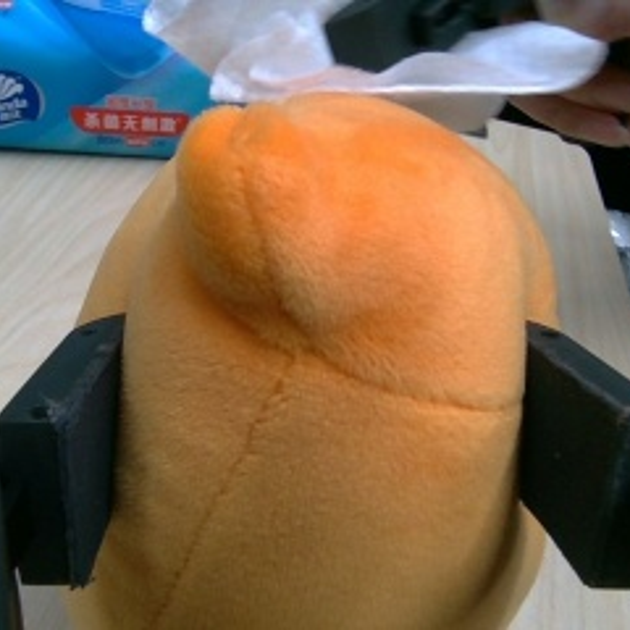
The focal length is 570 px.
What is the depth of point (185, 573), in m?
0.074
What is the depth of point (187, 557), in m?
0.074
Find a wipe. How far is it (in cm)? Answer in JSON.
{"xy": [253, 40], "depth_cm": 12.5}
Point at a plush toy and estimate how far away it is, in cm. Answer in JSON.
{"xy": [326, 269], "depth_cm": 6.7}
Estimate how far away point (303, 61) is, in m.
0.125
